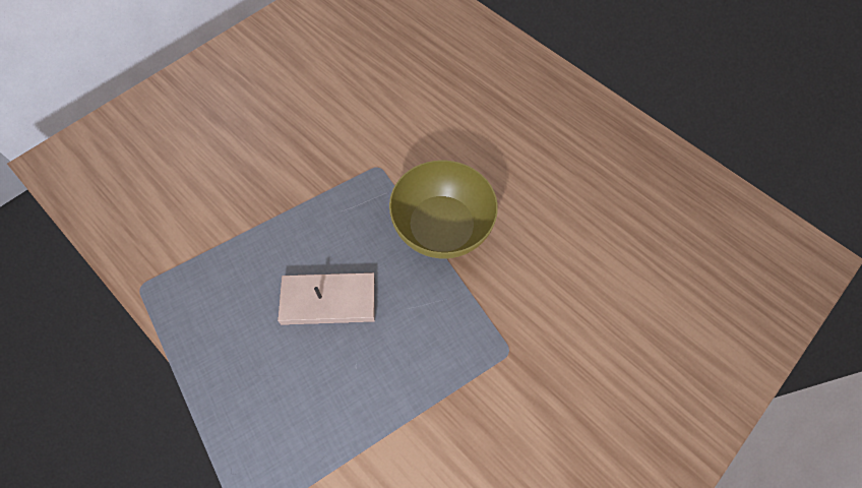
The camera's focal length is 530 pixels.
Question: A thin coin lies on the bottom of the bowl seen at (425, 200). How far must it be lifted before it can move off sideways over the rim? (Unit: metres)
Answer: 0.039

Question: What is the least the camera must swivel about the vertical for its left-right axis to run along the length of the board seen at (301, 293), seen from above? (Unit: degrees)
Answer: 2

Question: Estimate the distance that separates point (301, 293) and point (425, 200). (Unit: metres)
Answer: 0.169

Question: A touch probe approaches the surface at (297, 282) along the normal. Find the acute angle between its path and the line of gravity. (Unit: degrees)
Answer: 0

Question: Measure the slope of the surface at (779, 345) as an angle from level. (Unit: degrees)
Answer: 0

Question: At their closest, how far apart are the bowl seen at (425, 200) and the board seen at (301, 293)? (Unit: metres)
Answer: 0.045

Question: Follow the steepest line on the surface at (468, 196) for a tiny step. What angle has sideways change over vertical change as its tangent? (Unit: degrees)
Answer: 41

